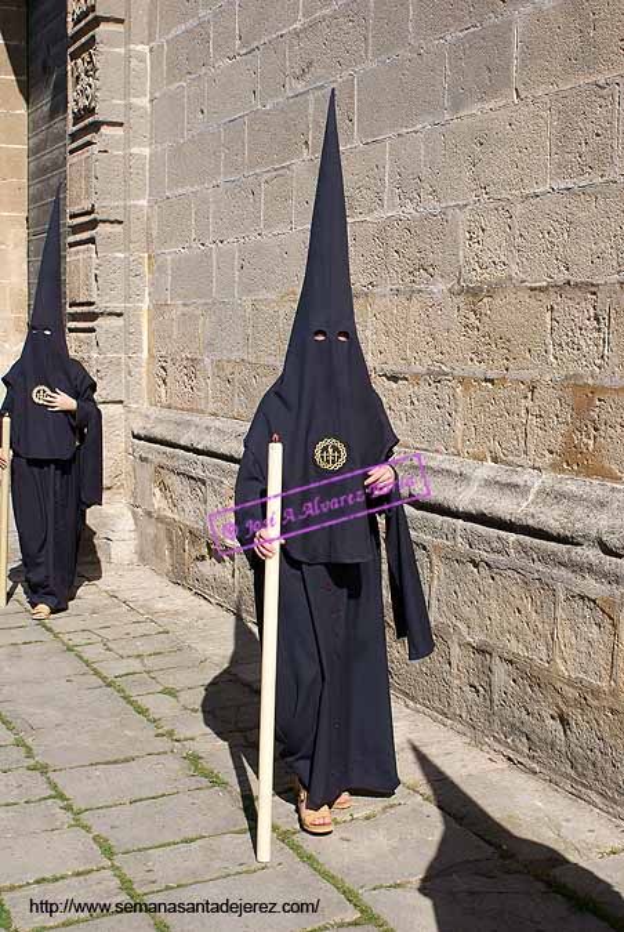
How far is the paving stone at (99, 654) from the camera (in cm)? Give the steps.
Edges: (80, 652), (118, 653)
Real size ≈ 20.9 cm
Size in the image = √((118 - 80)² + (653 - 652)²) = 38 px
Focal length ≈ 1240 px
Depth = focal length × real size / size in the image = 1240 × 20.9 / 38 = 682.0 cm
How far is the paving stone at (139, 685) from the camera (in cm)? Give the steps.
Edges: (120, 687), (159, 683)
Real size ≈ 19.7 cm
Size in the image = √((159 - 120)² + (687 - 683)²) = 39 px
Depth = focal length × real size / size in the image = 1240 × 19.7 / 39 = 626.4 cm
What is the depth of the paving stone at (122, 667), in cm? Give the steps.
Edges: (96, 668), (141, 664)
Real size ≈ 23.6 cm
Size in the image = √((141 - 96)² + (668 - 664)²) = 45 px
Depth = focal length × real size / size in the image = 1240 × 23.6 / 45 = 650.3 cm
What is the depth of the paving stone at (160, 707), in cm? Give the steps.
Edges: (141, 701), (180, 708)
Real size ≈ 19.0 cm
Size in the image = √((180 - 141)² + (708 - 701)²) = 40 px
Depth = focal length × real size / size in the image = 1240 × 19.0 / 40 = 589.0 cm
